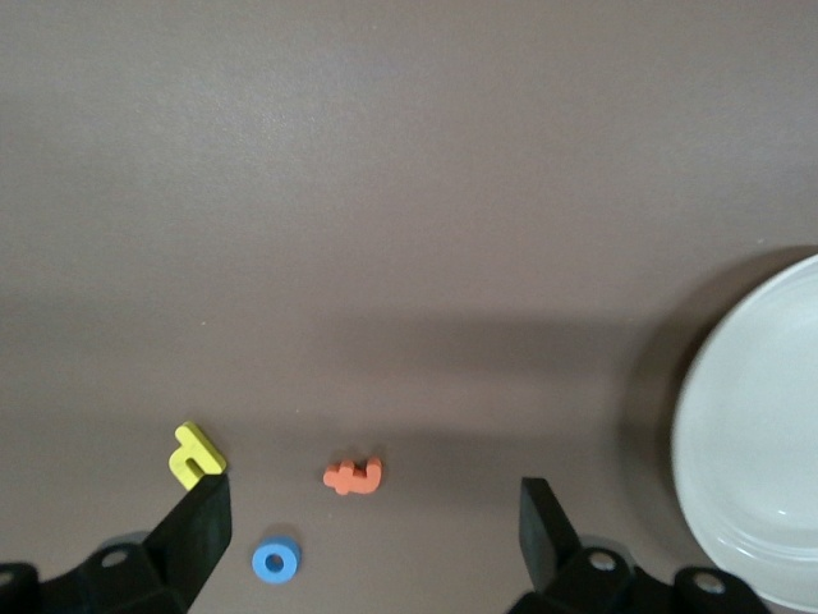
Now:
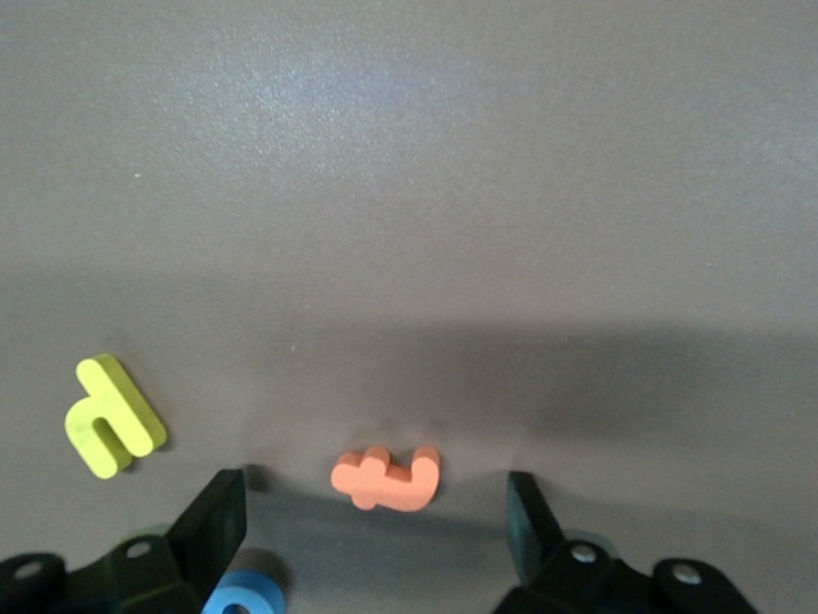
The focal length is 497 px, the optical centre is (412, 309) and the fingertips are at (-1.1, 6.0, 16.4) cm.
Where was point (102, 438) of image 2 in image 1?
[192, 469]
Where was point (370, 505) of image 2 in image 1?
[345, 492]
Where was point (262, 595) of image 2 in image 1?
[288, 547]
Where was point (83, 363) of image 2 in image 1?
[178, 429]
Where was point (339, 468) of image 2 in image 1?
[327, 474]
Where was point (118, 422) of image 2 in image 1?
[200, 460]
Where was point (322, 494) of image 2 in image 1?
[319, 488]
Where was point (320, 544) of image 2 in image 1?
[318, 515]
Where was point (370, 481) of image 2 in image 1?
[345, 479]
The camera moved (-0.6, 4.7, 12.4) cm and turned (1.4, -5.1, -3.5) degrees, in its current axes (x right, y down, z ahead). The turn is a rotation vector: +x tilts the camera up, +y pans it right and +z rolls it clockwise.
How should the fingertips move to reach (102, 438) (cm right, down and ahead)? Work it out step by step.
In image 1: (192, 469)
Lens distortion: small
Without the rotation = (192, 469) rotated by (-1.4, 5.1, 3.5) degrees = (232, 465)
Parallax in x = 232 - 102 = 130 px
Pixels from centre = 232 - 412 = -180 px
Depth = (focal length * move right - pixels from centre * move ahead) / parallax = (497 * (-0.6) - (-180) * 12.4) / 130 = (-298.2 - (-2232)) / 130 = 1933.8 / 130 = 14.9 cm
Right of the camera = (x - centre x) * depth / focal length = (102 - 412) * 14.9 / 497 = -9.3 cm
Down from the camera = (y - centre y) * depth / focal length = (438 - 309) * 14.9 / 497 = 3.9 cm
Offset = (right, down, depth) - fingertips = (-9.3, 3.9, 14.9) - (-1.1, 6.0, 16.4) = (-8.2, -2.1, -1.5) cm
Would closing now pinch that exact spot? no
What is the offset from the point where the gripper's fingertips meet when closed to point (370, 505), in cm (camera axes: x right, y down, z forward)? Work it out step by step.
In image 1: (345, 492)
Lens distortion: small
Without the rotation = (345, 492) rotated by (-1.4, 5.1, 3.5) degrees = (378, 501)
Parallax in x = 378 - 370 = 8 px, too small to triangulate
Depth ~ 14.4 cm
Right of the camera = (x - centre x) * depth / focal length = (370 - 412) * 14.4 / 497 = -1.2 cm
Down from the camera = (y - centre y) * depth / focal length = (505 - 309) * 14.4 / 497 = 5.7 cm
Offset = (right, down, depth) - fingertips = (-1.2, 5.7, 14.4) - (-1.1, 6.0, 16.4) = (-0.1, -0.3, -2.0) cm
Would closing now pinch that exact spot? yes
